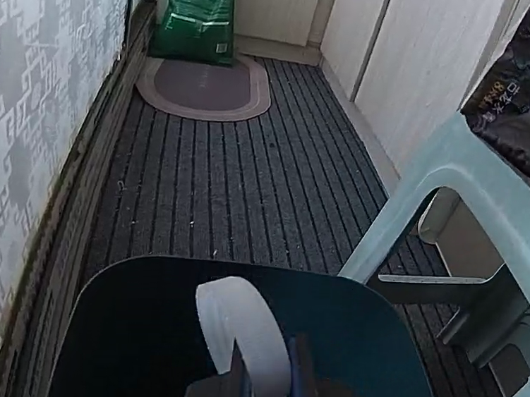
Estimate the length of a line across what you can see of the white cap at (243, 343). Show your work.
True size ≈ 1.9 cm
Opposite edges: (211, 356), (279, 329)
Size in pixels = sqrt((279 - 211)^2 + (356 - 329)^2) = 73 px
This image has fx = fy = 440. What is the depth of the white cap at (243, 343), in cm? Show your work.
Depth = focal length * true size / size in pixels = 440 * 1.9 / 73 = 11.5 cm
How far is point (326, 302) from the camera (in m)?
0.316
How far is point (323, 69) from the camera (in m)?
1.421
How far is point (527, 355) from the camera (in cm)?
53.4
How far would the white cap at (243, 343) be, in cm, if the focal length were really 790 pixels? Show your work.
Depth = focal length * true size / size in pixels = 790 * 1.9 / 73 = 20.6 cm
